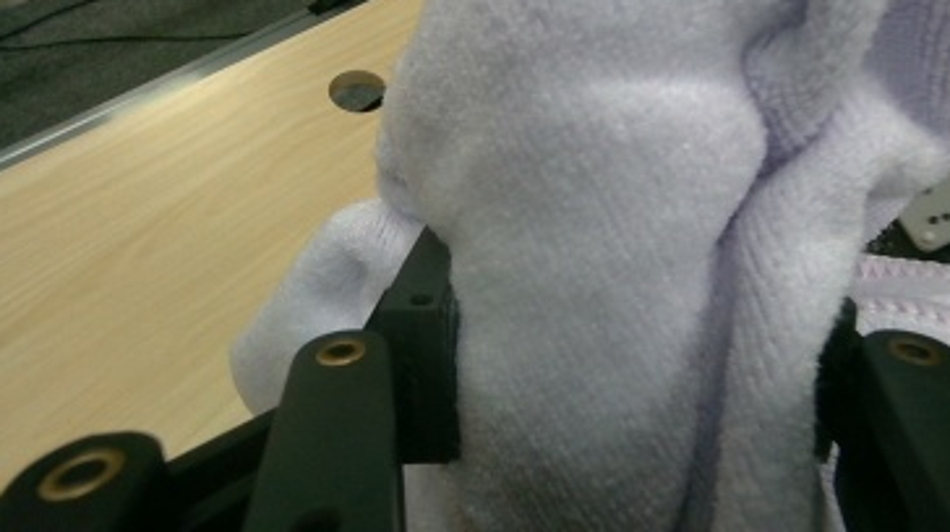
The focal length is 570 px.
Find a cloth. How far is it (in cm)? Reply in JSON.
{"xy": [700, 79], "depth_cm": 6.7}
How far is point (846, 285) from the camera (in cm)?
7.1
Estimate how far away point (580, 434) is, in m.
0.075
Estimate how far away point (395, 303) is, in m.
0.075
